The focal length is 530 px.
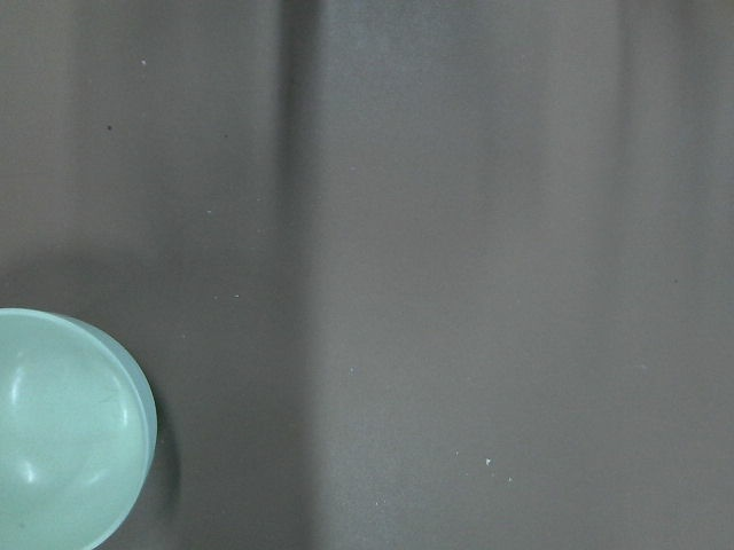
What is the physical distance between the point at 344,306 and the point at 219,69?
0.522ft

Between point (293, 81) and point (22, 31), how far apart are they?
164 mm

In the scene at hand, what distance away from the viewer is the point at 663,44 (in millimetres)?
311

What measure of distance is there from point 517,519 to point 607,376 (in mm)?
103

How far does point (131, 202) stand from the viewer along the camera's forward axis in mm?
318

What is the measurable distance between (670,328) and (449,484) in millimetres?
164

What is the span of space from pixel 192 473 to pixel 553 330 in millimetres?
237

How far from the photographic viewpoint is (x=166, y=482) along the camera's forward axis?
327 mm

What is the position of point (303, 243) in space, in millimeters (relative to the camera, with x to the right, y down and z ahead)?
(-39, -18, 318)

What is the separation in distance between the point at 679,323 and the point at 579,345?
0.06 metres

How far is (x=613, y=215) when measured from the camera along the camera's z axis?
0.32m

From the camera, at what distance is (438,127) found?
0.31m

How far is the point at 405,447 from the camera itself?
32.3 cm

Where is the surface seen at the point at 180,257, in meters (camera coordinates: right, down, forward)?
(-0.113, -0.010, 0.319)

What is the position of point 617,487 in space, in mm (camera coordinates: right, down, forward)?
(152, 131, 323)

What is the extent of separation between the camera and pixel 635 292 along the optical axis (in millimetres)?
318

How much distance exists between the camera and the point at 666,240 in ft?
1.04

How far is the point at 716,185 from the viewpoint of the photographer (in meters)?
0.32
